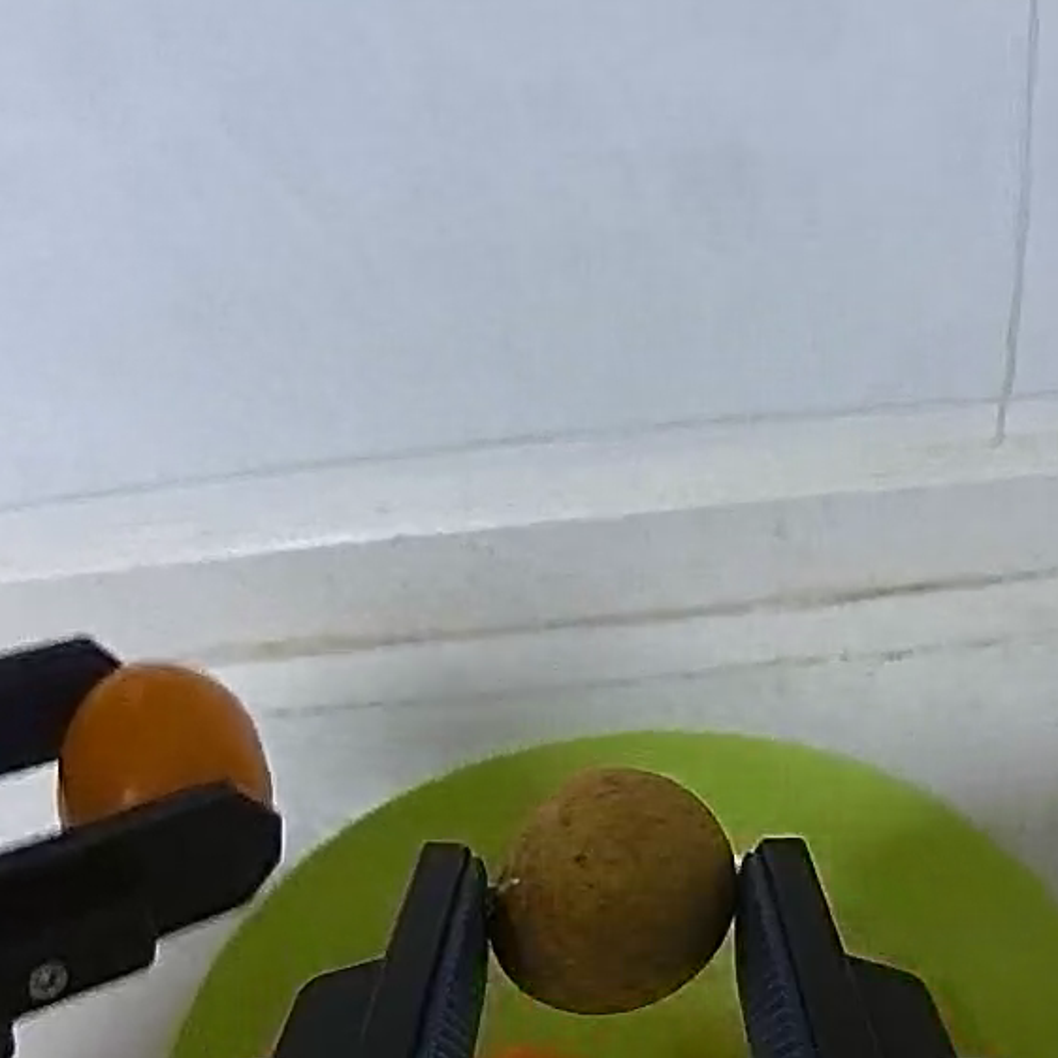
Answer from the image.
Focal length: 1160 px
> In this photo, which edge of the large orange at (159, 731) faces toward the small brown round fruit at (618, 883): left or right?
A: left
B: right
B: right
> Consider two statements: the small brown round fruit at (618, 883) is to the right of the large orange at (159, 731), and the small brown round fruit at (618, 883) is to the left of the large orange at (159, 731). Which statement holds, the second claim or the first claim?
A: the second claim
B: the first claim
B: the first claim
